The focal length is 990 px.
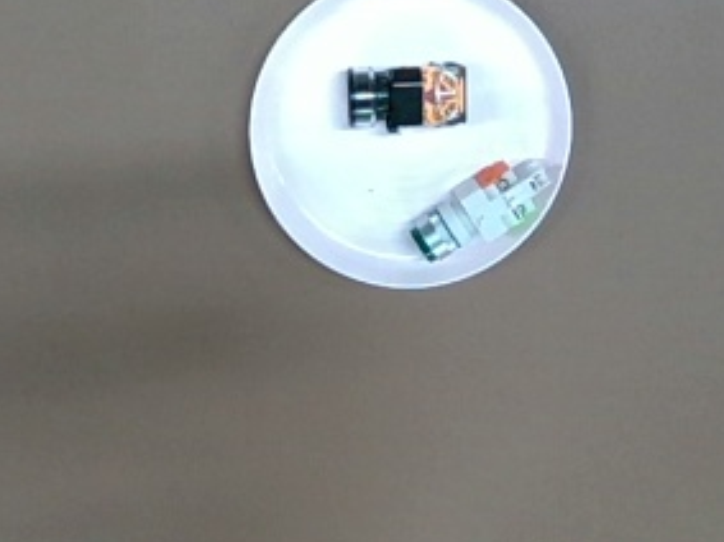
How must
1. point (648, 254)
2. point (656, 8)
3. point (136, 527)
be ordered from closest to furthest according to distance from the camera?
point (656, 8) < point (648, 254) < point (136, 527)

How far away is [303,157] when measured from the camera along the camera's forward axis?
585 millimetres

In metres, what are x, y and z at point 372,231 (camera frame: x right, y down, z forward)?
(0.006, -0.024, 0.597)

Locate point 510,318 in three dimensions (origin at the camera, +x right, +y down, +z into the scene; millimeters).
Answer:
(90, 28, 616)

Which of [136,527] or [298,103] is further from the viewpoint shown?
[136,527]

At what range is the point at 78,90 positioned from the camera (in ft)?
1.886

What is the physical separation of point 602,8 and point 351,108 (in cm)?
15.6

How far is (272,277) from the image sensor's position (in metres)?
0.607

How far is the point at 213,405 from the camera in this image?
628mm

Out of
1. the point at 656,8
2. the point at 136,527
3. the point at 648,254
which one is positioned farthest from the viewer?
the point at 136,527

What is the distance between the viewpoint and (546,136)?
58.0 cm

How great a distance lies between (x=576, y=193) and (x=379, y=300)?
0.442ft

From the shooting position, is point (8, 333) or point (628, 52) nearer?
point (628, 52)

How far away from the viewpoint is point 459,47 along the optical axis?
568 mm

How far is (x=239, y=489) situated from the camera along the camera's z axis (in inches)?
25.30

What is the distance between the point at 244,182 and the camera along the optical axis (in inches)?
23.28

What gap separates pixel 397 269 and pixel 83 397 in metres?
0.216

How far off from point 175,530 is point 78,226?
0.210m

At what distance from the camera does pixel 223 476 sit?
2.101 feet

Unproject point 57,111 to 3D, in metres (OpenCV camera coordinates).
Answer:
(-0.182, -0.095, 0.578)

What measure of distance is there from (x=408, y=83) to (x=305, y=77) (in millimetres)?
62

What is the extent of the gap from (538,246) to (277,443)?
0.205 m
